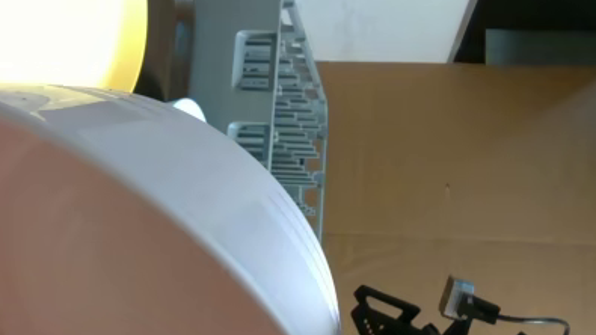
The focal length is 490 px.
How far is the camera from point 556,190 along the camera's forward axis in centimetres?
106.3

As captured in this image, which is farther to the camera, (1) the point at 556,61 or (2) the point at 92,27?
(1) the point at 556,61

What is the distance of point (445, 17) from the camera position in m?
0.960

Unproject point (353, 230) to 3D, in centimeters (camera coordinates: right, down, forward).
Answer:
(12.9, 14.3, 110.4)

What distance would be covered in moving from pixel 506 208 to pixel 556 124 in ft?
0.752

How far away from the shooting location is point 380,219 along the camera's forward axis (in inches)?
43.34

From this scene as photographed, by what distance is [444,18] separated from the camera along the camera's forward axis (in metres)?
0.967

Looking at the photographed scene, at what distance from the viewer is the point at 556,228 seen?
1.049m

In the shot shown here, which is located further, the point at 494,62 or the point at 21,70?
the point at 494,62

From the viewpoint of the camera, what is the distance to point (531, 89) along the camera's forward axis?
110.9cm

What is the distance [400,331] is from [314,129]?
1.693ft

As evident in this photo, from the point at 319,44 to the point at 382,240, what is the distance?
1.513 ft

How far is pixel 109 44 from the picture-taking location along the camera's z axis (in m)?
0.364

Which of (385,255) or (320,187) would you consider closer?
(320,187)

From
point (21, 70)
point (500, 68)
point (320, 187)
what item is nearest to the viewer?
point (21, 70)

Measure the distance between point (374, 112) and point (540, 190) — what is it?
0.417 m

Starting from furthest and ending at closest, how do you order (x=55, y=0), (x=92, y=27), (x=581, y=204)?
(x=581, y=204) > (x=92, y=27) > (x=55, y=0)

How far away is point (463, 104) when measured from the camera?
3.685 feet

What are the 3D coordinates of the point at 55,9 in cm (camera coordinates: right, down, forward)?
(-14.7, -9.6, 31.3)

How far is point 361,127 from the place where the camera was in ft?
3.754

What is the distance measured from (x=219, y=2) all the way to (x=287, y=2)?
88 mm

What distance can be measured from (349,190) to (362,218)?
0.070m

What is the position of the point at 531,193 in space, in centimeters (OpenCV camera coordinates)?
(52.9, 6.0, 106.9)
